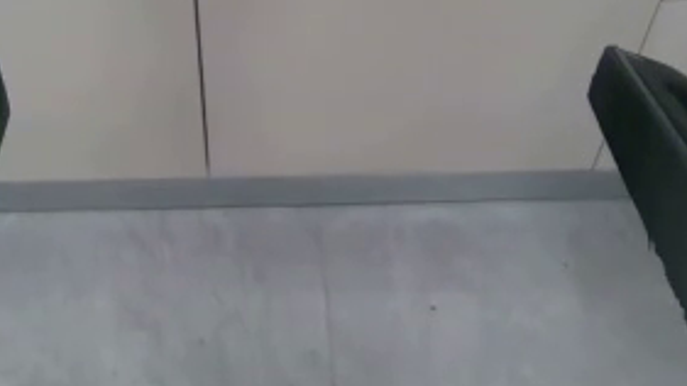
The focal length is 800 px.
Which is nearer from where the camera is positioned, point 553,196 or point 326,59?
point 326,59

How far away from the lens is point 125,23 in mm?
675

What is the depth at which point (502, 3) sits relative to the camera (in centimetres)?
70.5

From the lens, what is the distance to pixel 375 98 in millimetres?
782

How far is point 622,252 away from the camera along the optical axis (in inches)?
37.90

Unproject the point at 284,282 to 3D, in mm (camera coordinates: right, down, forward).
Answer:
(-68, 99, 907)

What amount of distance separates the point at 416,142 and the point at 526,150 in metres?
0.121

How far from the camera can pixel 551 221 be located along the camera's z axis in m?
0.988

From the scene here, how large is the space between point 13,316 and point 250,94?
0.372 metres

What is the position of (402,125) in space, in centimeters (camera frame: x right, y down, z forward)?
(5.8, -7.0, 81.8)

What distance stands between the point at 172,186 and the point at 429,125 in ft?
1.017

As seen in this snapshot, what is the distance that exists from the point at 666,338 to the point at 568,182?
20.0 cm

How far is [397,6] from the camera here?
69.4cm

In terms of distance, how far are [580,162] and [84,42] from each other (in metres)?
0.538

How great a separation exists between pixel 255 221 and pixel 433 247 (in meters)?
0.211

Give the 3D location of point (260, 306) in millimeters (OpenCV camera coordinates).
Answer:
(-94, 124, 885)

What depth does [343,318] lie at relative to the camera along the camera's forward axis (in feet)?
2.905

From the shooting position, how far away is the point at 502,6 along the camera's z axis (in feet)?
2.321

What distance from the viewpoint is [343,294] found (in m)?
0.905

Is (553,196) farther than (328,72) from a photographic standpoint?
Yes
